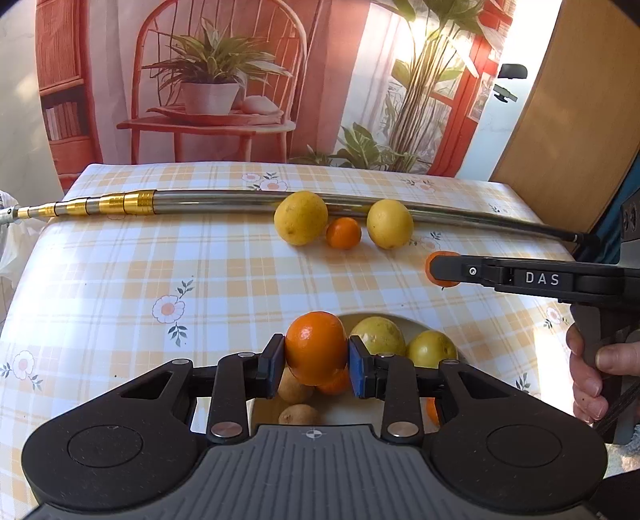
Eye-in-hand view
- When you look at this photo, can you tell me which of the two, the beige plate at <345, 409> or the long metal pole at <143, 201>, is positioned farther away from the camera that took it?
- It's the long metal pole.
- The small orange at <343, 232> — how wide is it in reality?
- Approximately 3.9 cm.
